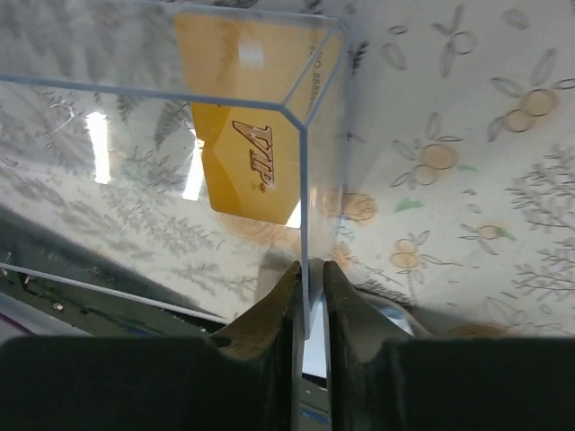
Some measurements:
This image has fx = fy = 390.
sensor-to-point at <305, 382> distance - 0.32 m.
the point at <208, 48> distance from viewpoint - 0.14 m.
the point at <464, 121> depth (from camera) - 0.13 m.
